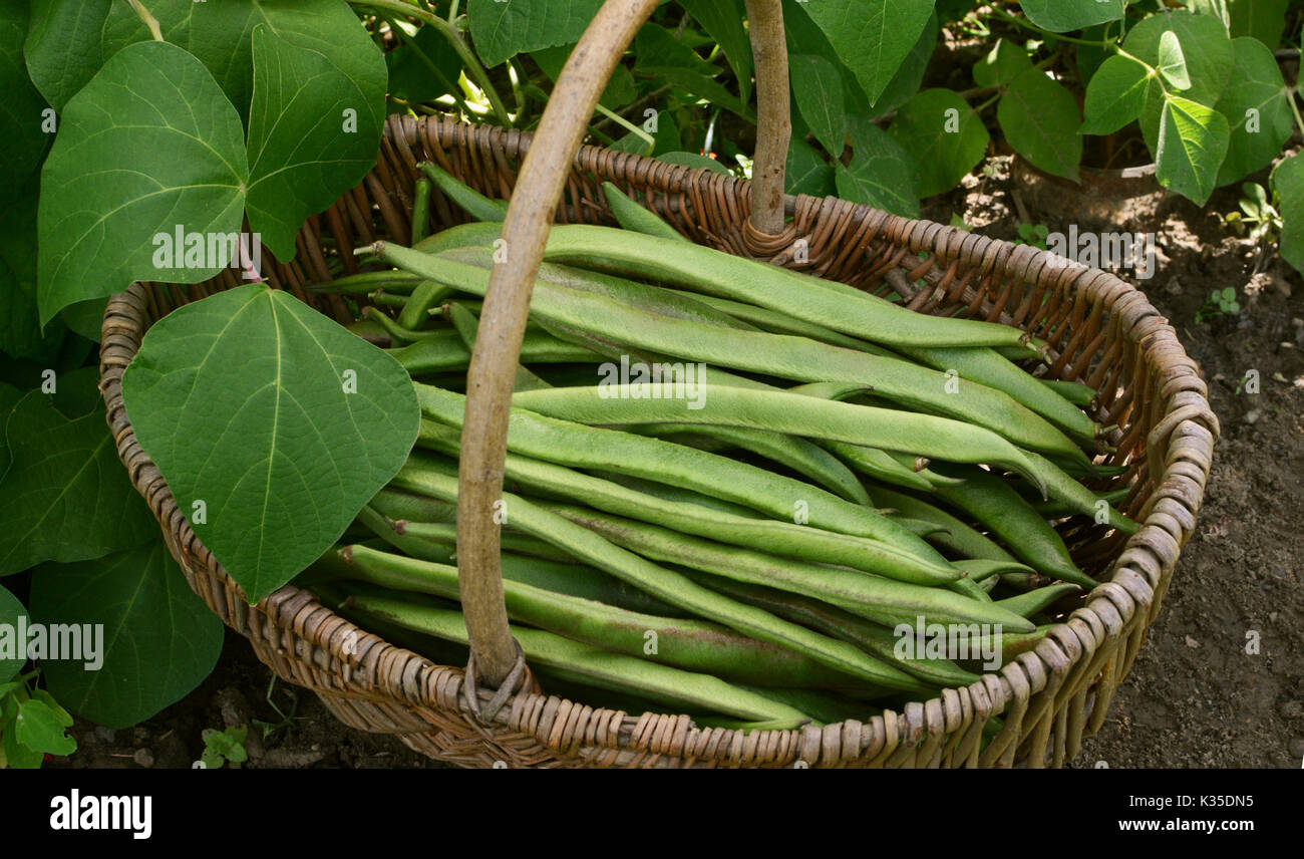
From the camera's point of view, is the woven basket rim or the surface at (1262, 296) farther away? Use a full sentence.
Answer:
Of the two, the surface at (1262, 296) and the woven basket rim, the farther is the surface at (1262, 296).
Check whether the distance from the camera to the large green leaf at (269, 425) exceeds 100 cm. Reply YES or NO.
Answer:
NO
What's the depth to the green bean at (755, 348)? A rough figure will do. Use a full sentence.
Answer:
Relative to the camera, the green bean at (755, 348) sits at a depth of 56 cm.
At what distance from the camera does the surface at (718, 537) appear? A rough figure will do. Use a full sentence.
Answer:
Relative to the camera, the surface at (718, 537) sits at a depth of 52 cm.
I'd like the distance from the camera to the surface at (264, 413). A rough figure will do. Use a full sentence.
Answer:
In camera coordinates, the surface at (264, 413) has a depth of 51 cm.
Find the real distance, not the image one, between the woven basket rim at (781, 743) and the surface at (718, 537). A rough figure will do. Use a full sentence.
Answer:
The surface at (718, 537) lies at a distance from the woven basket rim at (781, 743) of about 8 cm.
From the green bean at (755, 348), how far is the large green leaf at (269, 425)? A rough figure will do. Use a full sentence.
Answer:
The estimated distance from the large green leaf at (269, 425) to the green bean at (755, 348) is 17 cm.
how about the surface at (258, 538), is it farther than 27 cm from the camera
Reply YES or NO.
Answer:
YES
